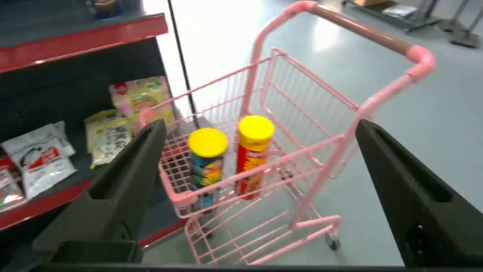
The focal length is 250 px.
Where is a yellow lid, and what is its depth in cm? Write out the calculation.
Position in the image: (207, 140)
Edges: (188, 142), (227, 142)
Apparent span = 227 − 188 = 39 px
Real span ≈ 6.8 cm
Depth = focal length × real span ÷ apparent span = 250 × 6.8 ÷ 39 = 43.6 cm
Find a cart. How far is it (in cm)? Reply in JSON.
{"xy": [249, 240], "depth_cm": 103.2}
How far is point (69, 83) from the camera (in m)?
0.802
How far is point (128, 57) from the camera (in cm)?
83.4
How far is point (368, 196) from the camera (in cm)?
118.5
